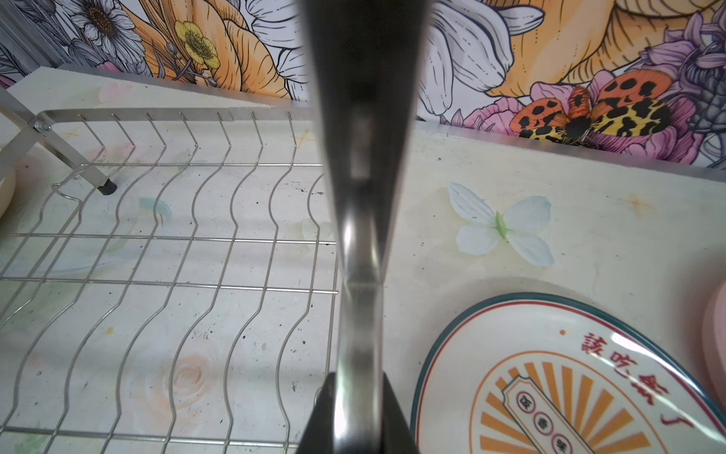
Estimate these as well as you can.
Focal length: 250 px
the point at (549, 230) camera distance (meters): 0.252
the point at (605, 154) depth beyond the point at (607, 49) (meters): 0.064
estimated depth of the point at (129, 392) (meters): 0.197
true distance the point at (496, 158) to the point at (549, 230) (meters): 0.098
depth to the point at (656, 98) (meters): 0.268
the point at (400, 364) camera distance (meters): 0.199
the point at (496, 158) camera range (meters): 0.300
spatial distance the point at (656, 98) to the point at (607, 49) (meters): 0.082
